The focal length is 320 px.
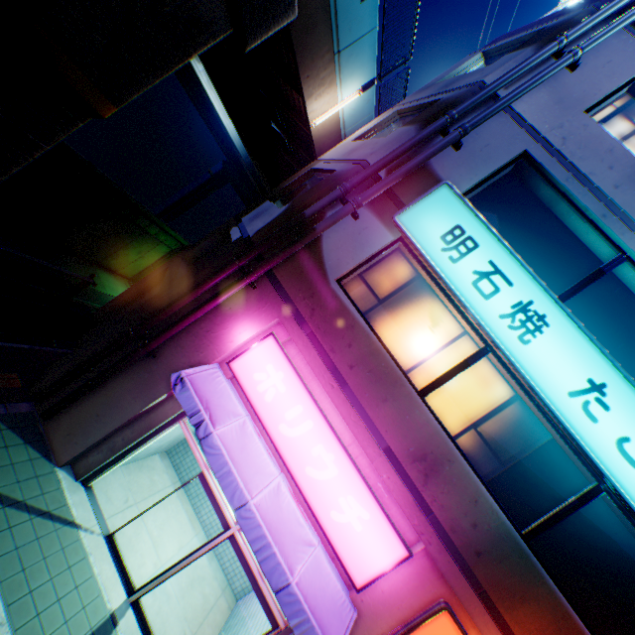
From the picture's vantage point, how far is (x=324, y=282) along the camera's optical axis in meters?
6.40

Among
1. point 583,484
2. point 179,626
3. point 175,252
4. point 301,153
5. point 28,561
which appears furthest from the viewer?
point 175,252

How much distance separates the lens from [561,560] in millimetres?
5492

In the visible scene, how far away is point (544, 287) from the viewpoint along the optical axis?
224 inches

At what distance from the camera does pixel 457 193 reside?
626 centimetres

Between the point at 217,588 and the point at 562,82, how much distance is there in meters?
14.1

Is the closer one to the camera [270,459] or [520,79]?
[270,459]

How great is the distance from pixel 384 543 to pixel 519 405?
3520 millimetres

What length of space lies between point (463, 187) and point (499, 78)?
2258mm

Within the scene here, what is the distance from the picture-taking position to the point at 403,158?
671 centimetres

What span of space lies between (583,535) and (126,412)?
8756mm

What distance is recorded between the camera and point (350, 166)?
713 centimetres

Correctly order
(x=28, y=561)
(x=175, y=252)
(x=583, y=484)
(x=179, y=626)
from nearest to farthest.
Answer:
(x=28, y=561), (x=583, y=484), (x=179, y=626), (x=175, y=252)

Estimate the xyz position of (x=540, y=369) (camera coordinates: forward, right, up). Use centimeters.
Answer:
(545, 382, -89)

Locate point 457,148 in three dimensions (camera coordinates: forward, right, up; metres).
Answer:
(6.56, 2.90, 3.50)

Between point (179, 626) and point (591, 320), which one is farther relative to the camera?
point (179, 626)

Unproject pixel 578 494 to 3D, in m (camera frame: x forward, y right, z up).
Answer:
(5.20, 4.28, -2.90)

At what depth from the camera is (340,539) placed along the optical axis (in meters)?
5.52

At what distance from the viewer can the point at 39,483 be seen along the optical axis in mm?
5934

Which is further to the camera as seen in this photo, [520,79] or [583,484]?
[520,79]

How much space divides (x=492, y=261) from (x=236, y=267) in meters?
4.92

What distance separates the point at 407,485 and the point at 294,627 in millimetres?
2686

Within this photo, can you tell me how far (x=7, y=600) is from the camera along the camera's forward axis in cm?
462
